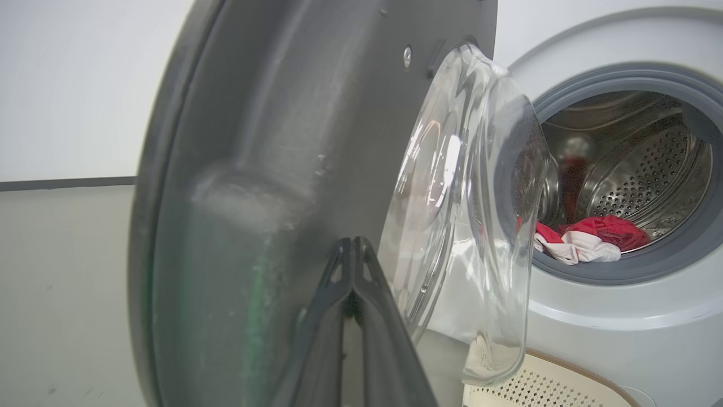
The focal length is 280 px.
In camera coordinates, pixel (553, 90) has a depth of 0.397 meters.
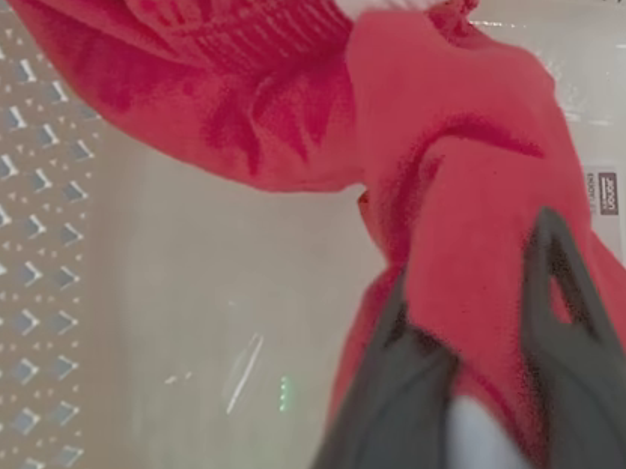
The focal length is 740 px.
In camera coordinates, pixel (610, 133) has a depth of 0.264 meters.
